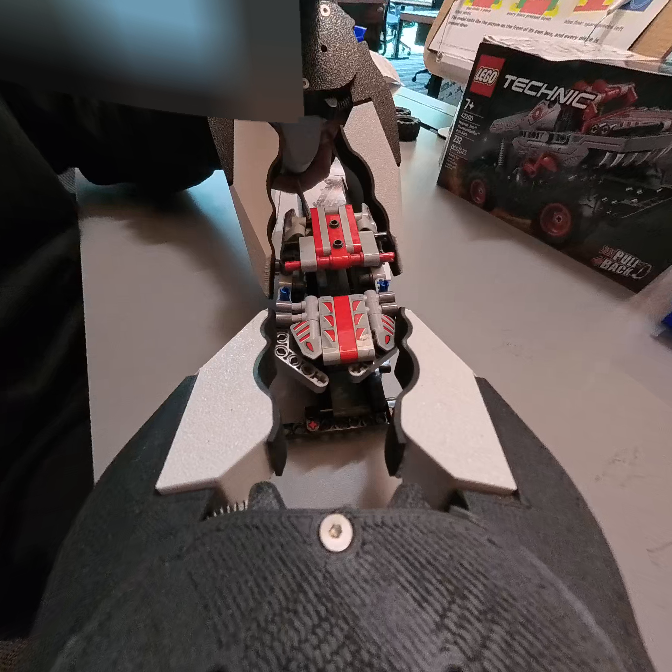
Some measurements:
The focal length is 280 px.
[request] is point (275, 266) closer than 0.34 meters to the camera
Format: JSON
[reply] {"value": true}
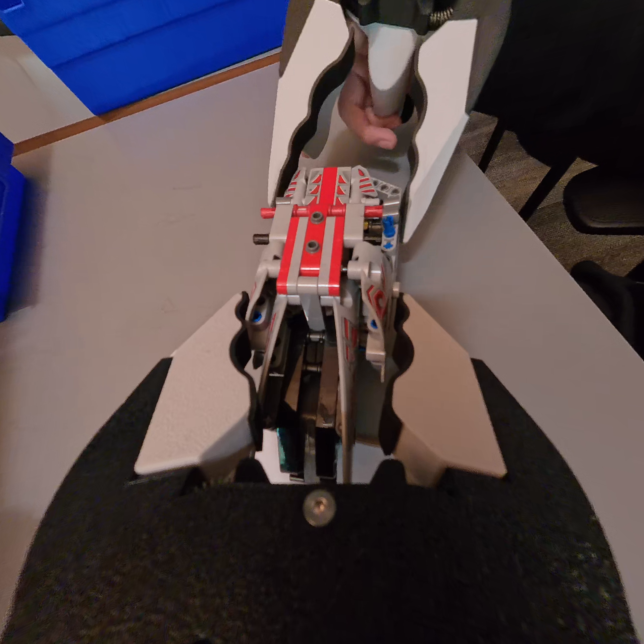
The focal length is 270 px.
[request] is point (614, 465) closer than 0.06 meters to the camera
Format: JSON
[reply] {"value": false}
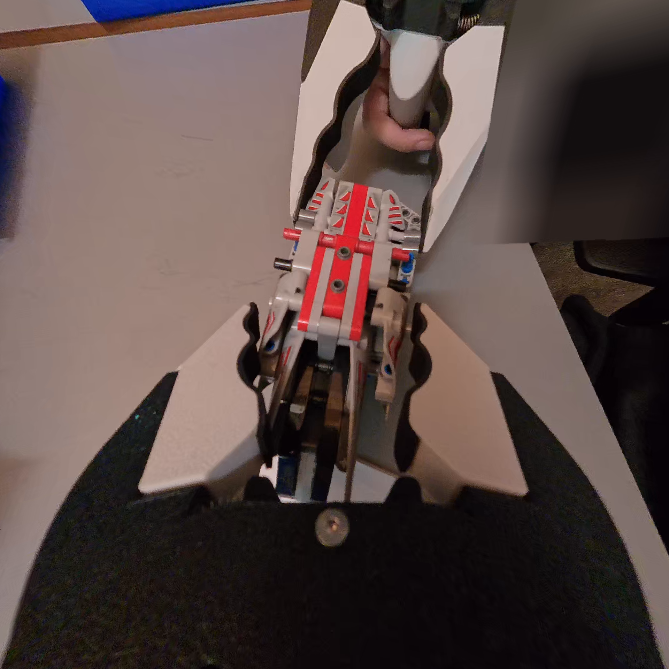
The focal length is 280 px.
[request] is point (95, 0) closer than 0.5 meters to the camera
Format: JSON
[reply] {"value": true}
